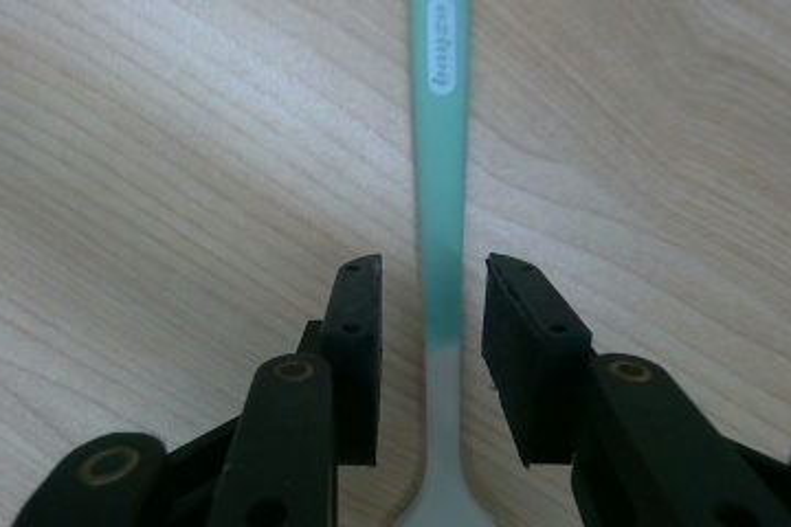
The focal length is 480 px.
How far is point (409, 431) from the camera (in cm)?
13.3
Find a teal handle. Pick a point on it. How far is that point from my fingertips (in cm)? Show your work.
Where the fingertips would meet: at (431, 299), depth ≈ 11.2 cm
Teal handle: at (444, 124), depth ≈ 12.4 cm
Forward = object depth - fingertip depth = 12.4 - 11.2 = 1.2 cm
Right of the fingertips ≈ 0.4 cm
Down from the fingertips ≈ -4.5 cm
Straight-line distance = sqrt(forward^2 + right^2 + down^2) = sqrt(1.2^2 + 0.4^2 + (-4.5)^2) = 4.7 cm
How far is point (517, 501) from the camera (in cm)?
13.5
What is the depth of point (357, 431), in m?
0.078
